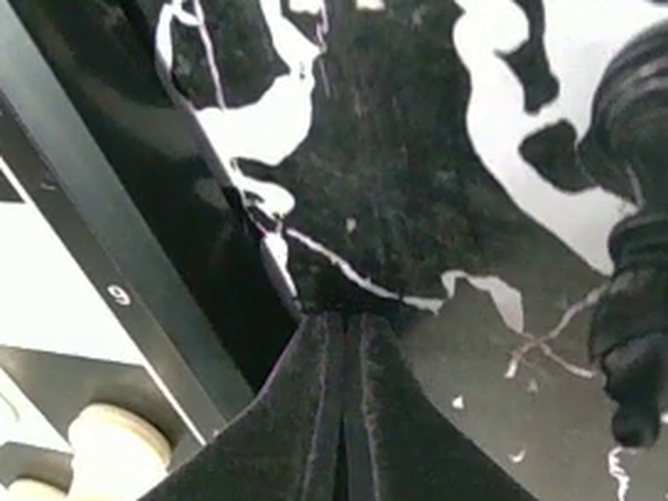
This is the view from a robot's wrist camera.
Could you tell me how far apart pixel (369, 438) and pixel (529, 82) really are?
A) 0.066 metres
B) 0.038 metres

B) 0.038 metres

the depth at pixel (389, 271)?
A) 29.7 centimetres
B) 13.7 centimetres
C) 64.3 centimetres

B) 13.7 centimetres

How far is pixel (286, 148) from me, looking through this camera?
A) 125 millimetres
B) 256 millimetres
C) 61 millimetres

A) 125 millimetres

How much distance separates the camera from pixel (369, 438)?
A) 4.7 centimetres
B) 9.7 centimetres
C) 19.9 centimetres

B) 9.7 centimetres

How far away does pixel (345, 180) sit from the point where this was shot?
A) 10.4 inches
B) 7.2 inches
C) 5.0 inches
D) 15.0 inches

C) 5.0 inches

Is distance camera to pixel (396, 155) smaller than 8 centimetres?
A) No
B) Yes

A) No

